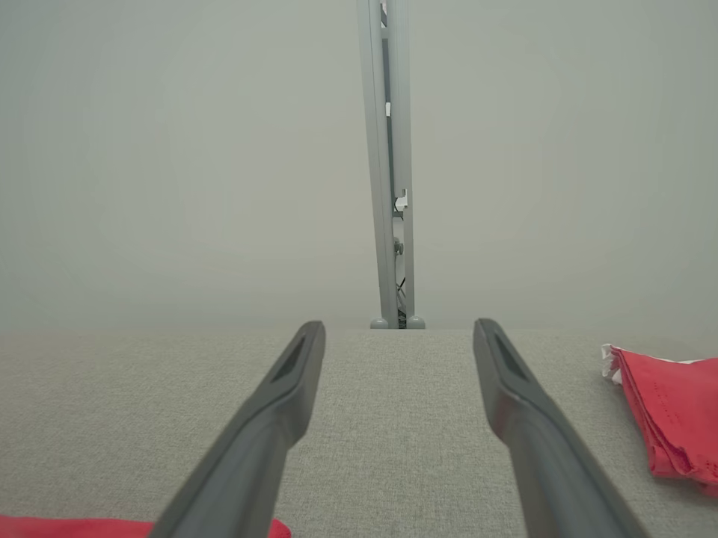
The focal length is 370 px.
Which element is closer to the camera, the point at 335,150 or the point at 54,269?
the point at 335,150

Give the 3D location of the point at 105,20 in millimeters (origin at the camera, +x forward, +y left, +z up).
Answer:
(684, 432, 425)

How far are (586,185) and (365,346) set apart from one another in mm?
493

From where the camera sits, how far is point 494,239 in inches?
26.63

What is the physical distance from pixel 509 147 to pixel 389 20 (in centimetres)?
28.4

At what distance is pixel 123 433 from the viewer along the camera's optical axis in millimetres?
309

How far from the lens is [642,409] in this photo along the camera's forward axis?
0.244 meters

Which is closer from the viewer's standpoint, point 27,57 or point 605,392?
point 605,392

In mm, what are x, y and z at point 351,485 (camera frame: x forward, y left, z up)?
(237, 5, -145)

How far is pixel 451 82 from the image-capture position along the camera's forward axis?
622 millimetres

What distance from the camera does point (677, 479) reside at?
0.217m

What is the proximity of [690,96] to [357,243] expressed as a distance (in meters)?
0.602

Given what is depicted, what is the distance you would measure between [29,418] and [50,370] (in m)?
0.111

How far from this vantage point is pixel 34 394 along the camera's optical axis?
1.274ft

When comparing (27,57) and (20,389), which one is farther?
(27,57)

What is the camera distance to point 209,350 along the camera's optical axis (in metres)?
0.444

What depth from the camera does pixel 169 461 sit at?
0.274m

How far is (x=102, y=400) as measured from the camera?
36.1cm

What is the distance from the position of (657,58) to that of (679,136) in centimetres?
12.7

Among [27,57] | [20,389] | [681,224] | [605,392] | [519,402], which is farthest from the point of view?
[27,57]

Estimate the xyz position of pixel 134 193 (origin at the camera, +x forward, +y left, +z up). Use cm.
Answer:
(76.8, 43.4, 14.5)

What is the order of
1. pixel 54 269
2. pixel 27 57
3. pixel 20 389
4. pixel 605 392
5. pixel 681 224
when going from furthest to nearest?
pixel 54 269 > pixel 27 57 > pixel 681 224 > pixel 20 389 > pixel 605 392

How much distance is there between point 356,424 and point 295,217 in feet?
1.649
